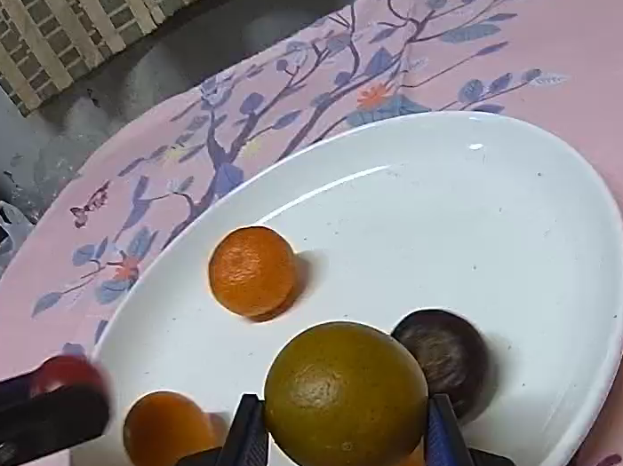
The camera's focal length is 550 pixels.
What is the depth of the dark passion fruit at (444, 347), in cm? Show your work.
True span ≈ 3.6 cm
Edges: (421, 310), (478, 399)
Span in pixels = √((478 - 421)² + (399 - 310)²) = 106 px
Distance from the camera = focal length · true span / span in pixels = 550 · 3.6 / 106 = 18.7 cm
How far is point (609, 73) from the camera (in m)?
0.273
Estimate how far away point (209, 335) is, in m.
0.281
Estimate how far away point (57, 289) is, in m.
0.446
